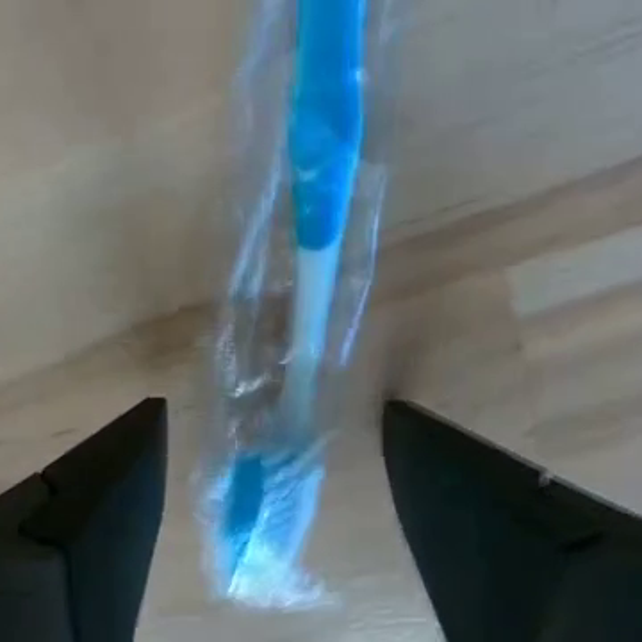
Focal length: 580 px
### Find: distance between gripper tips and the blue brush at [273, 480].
about 1.1 cm

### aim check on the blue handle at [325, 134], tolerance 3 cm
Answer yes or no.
no

